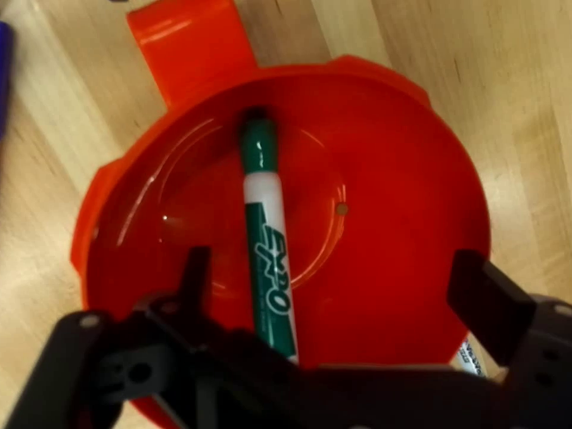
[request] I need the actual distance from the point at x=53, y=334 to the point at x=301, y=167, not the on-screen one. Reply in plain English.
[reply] They're about 14.1 centimetres apart.
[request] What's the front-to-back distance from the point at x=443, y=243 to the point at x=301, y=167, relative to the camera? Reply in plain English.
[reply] The point at x=301, y=167 is farther by 3.0 centimetres.
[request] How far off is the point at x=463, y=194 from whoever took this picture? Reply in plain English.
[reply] Around 16.5 centimetres.
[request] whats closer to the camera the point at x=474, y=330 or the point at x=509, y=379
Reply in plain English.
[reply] The point at x=509, y=379 sits closer.
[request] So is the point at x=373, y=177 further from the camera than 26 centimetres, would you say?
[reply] No.
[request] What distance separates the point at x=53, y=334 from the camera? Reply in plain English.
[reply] About 9.7 centimetres from the camera.
